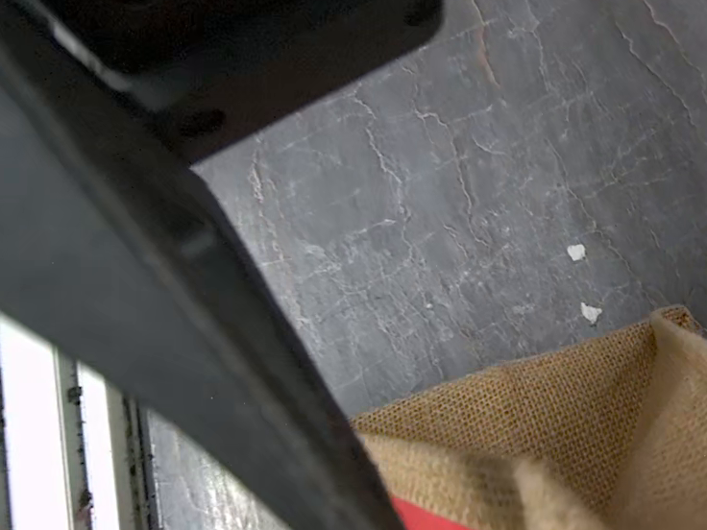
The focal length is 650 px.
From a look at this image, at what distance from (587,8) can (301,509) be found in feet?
1.09

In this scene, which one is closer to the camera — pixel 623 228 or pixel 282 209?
pixel 623 228

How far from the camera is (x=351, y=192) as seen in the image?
343 millimetres

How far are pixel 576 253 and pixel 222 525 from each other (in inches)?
7.94

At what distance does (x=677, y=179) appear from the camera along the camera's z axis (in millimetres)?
315

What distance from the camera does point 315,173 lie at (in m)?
0.35

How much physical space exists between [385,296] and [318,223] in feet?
0.15

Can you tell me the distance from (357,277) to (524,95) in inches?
4.84

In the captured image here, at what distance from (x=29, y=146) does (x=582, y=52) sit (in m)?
0.32

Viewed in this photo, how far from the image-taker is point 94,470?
1.118 feet

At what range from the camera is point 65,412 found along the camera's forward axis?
1.137 feet

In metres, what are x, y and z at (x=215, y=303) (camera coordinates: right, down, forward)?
(-0.012, 0.004, 0.074)

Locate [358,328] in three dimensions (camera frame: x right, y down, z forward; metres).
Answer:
(0.005, 0.029, 0.330)

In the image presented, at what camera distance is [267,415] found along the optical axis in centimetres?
7.3

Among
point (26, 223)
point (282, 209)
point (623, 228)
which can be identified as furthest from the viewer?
point (282, 209)

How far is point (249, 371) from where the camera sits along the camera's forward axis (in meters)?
0.07

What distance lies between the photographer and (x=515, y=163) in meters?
0.33

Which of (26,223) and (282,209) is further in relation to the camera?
(282,209)

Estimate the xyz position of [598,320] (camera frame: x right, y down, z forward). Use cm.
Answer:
(12.1, 2.5, 30.9)

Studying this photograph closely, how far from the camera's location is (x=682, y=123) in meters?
0.32

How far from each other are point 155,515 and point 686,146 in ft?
1.00

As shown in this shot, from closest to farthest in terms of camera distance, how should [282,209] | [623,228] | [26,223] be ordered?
1. [26,223]
2. [623,228]
3. [282,209]
